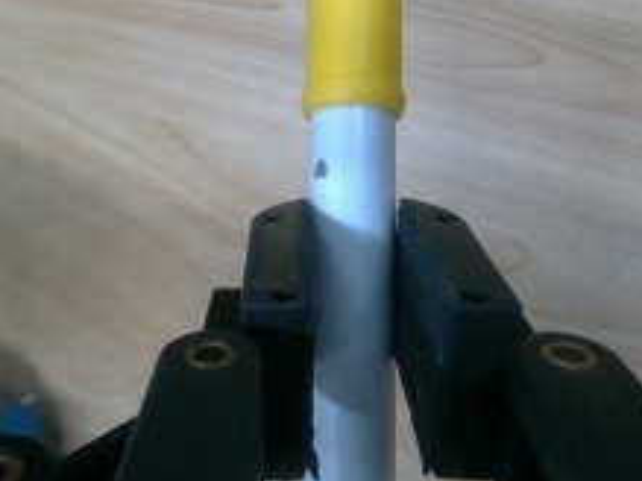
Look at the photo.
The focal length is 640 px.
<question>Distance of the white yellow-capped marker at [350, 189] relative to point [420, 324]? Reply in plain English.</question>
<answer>Somewhere around 0.9 in.</answer>
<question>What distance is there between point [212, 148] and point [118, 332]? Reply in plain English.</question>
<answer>About 2.9 in.</answer>
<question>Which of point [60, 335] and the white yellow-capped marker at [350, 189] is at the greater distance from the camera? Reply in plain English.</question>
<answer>Point [60, 335], by depth.</answer>
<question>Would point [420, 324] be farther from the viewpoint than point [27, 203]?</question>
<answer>No</answer>
